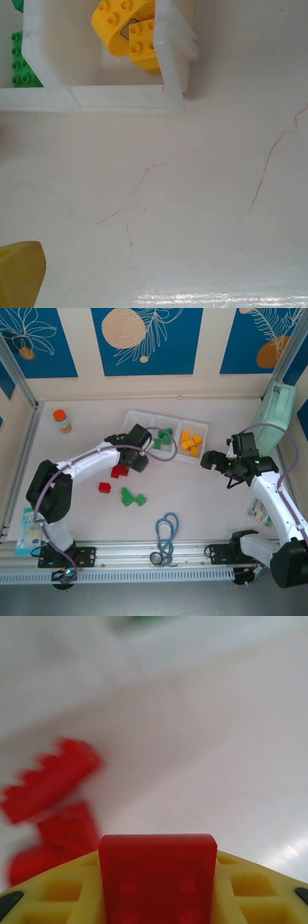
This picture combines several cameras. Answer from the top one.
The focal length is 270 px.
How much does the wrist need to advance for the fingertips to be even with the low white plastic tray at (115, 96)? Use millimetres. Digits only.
162
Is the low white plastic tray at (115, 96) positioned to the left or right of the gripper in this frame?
left
